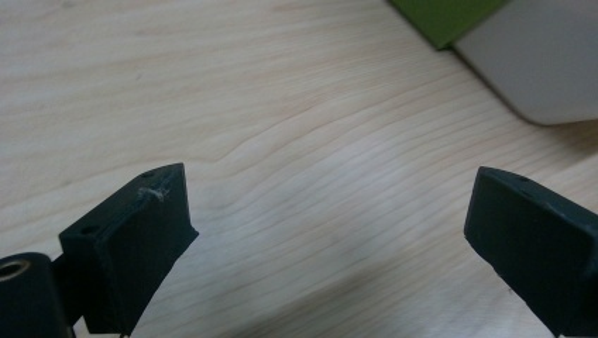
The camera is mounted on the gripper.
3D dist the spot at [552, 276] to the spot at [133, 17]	24 centimeters
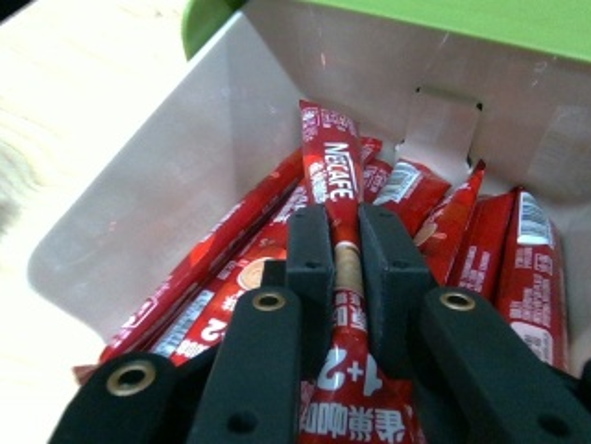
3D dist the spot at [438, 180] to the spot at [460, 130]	2 centimeters
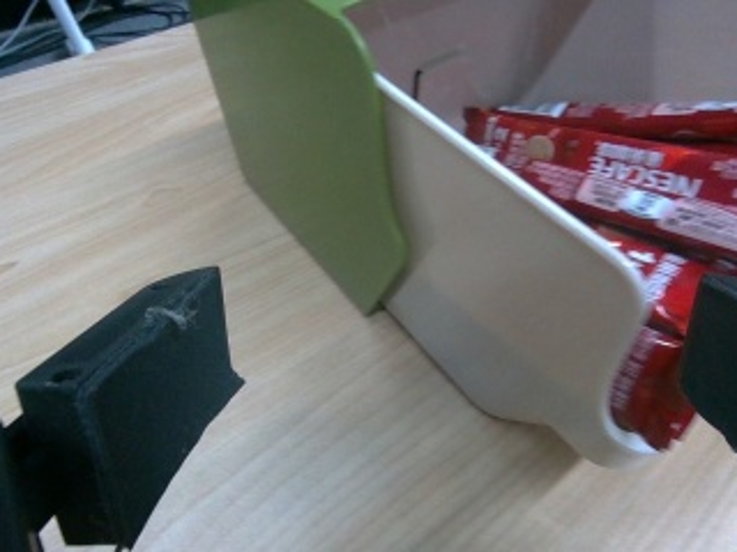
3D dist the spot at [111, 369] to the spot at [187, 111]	30 centimeters
